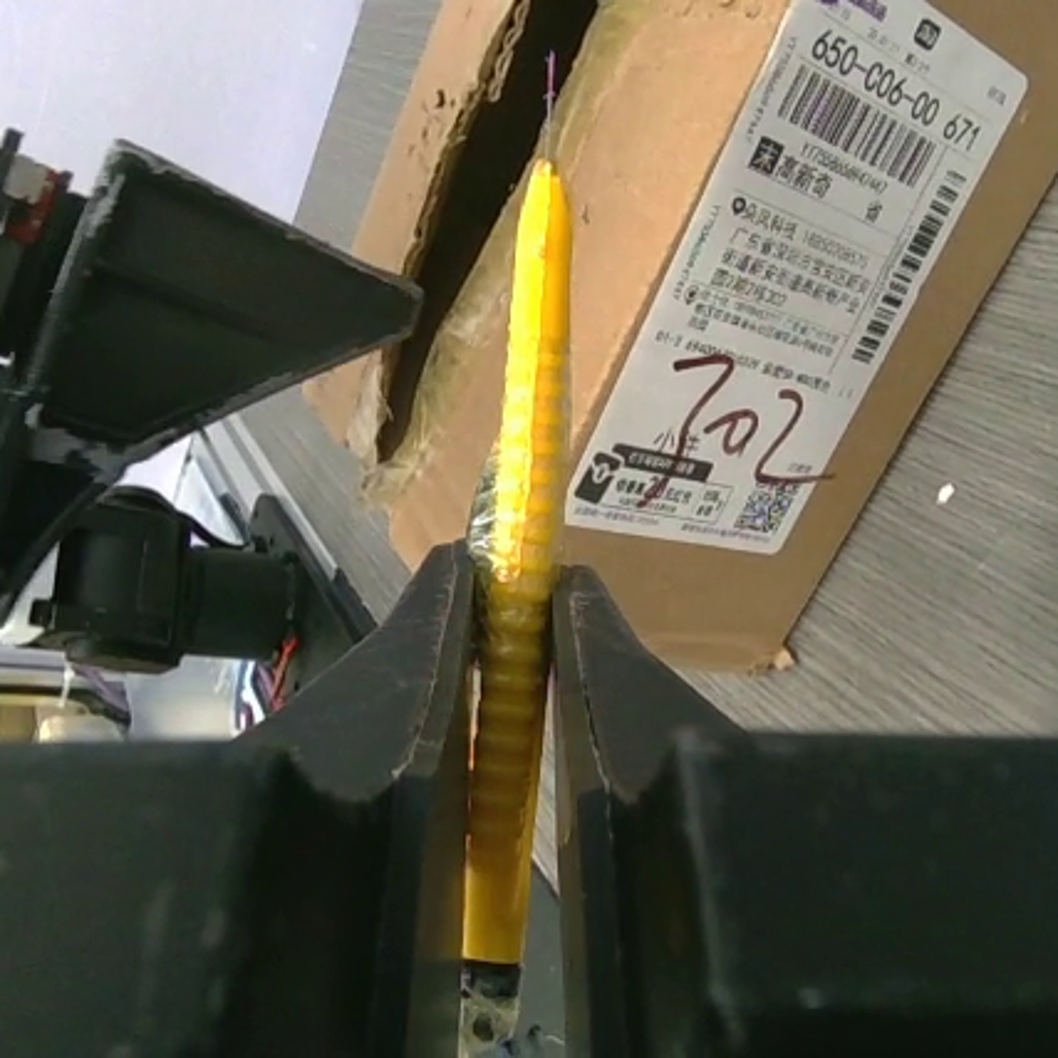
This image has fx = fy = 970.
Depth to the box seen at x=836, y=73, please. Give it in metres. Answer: 0.194m
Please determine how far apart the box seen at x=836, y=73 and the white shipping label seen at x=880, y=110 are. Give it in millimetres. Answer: 17mm
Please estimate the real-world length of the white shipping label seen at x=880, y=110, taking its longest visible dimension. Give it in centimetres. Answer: 13.0cm
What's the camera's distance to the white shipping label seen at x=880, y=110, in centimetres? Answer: 20.4cm
